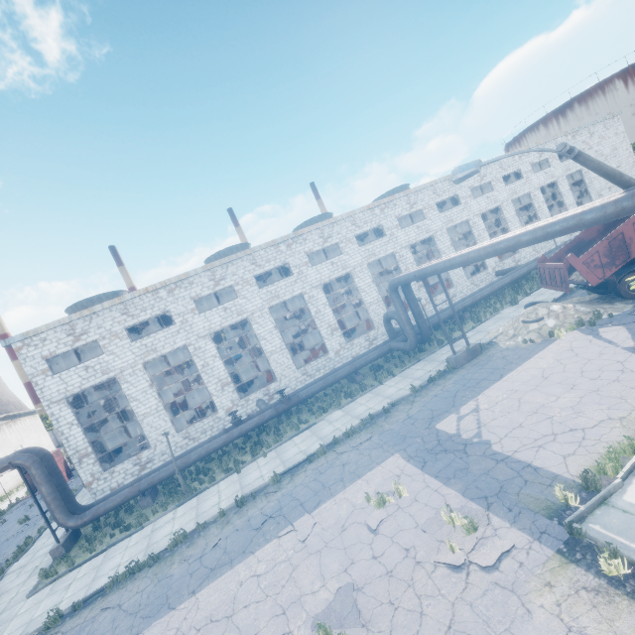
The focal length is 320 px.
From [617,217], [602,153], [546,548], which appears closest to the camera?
[546,548]

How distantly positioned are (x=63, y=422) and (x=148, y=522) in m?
9.37

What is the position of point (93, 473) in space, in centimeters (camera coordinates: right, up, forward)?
(-1357, -947, 1925)

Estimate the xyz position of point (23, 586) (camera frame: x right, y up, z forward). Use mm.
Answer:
(-12842, -11759, 13859)

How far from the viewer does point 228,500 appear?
13.3 m

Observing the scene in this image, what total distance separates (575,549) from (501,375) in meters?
8.22

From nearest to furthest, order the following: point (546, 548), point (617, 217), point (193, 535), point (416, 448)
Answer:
point (546, 548) < point (617, 217) < point (416, 448) < point (193, 535)

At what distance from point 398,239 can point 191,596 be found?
25.7 metres

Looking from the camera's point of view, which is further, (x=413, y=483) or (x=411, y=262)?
(x=411, y=262)

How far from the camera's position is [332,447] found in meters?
13.7

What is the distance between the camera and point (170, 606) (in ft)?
29.3

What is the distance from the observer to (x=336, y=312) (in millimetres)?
44812

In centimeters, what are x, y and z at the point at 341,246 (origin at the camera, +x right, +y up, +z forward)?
(196, 573, 2564)

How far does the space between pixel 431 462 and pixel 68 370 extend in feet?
68.5

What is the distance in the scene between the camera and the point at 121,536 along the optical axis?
1440 cm

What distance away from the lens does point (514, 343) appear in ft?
51.4

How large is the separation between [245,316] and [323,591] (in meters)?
17.6

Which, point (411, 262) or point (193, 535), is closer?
point (193, 535)

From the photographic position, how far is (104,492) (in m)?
19.4

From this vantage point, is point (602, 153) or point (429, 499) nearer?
point (429, 499)

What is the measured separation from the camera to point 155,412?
67.4ft

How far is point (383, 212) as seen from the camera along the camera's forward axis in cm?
2711

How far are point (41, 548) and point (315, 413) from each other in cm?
1641
